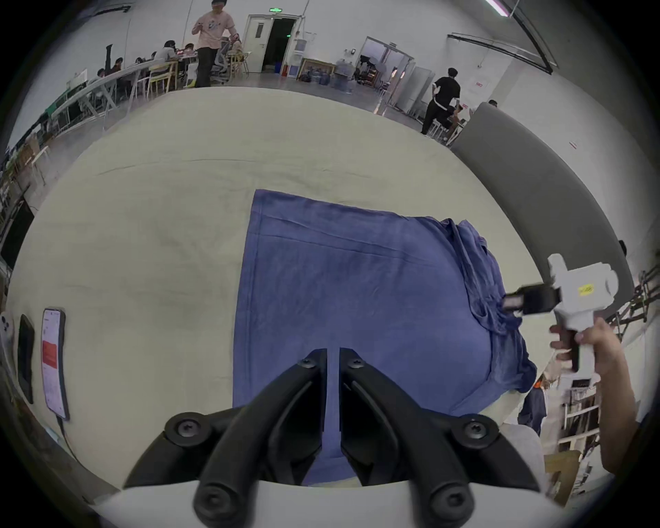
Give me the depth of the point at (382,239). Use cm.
32 centimetres
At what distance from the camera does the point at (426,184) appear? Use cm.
52 centimetres
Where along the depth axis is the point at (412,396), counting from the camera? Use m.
0.19 metres
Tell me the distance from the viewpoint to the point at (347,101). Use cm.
325 centimetres
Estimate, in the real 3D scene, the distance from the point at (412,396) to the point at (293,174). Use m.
0.40 metres
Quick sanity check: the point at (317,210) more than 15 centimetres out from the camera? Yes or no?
yes
